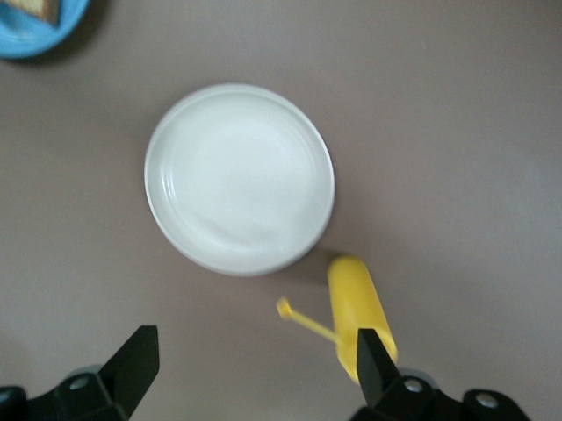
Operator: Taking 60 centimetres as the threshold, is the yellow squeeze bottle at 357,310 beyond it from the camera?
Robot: No
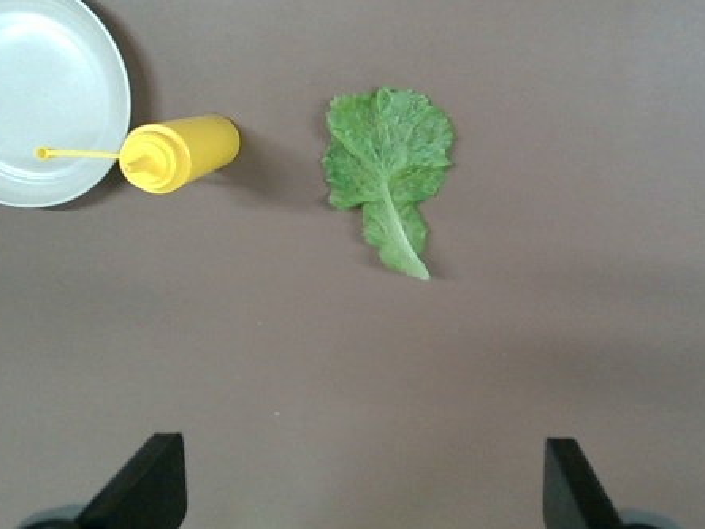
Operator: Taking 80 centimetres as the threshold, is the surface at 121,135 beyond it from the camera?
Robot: No
